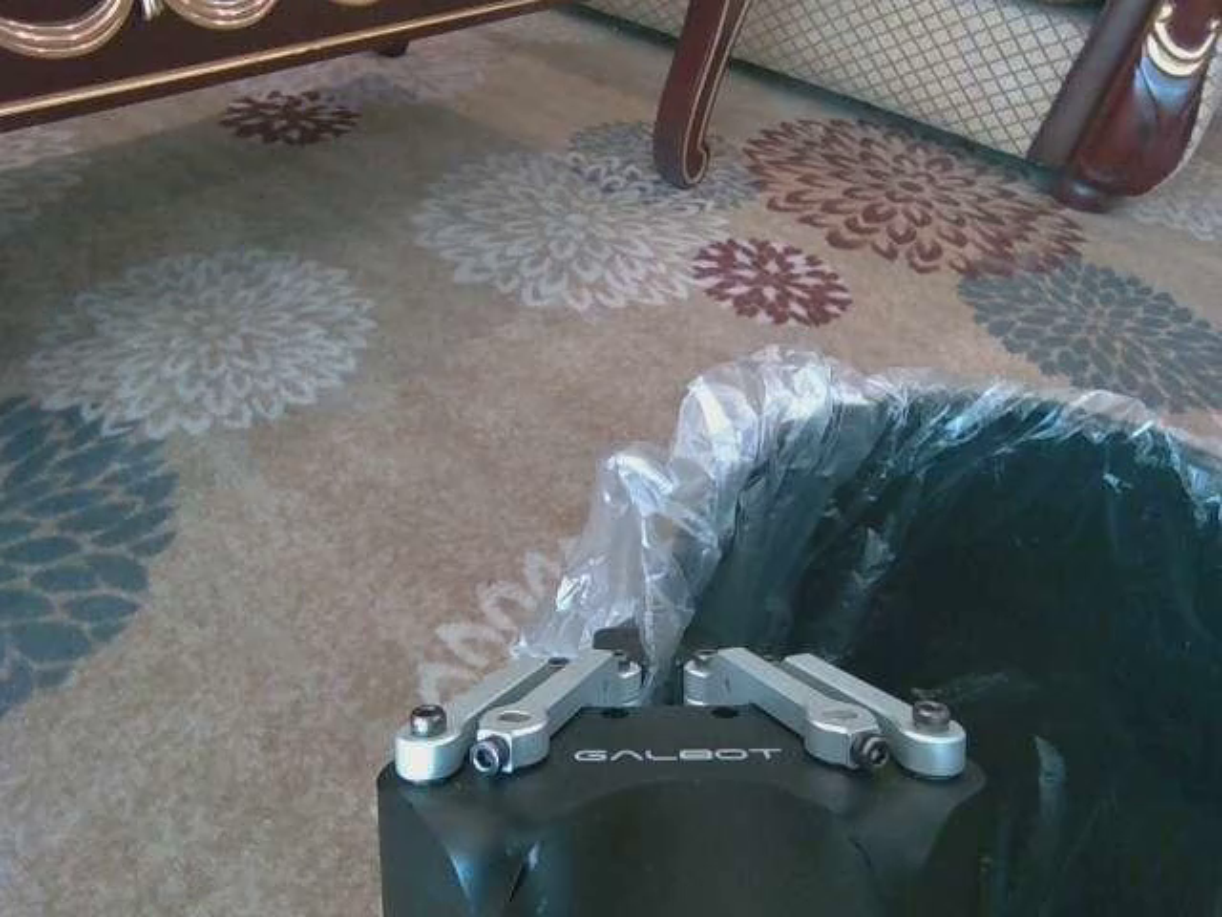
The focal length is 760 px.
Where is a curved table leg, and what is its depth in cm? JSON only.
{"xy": [715, 27], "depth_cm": 101.7}
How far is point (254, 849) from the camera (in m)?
0.469
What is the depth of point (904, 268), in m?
1.084
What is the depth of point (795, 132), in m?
1.386
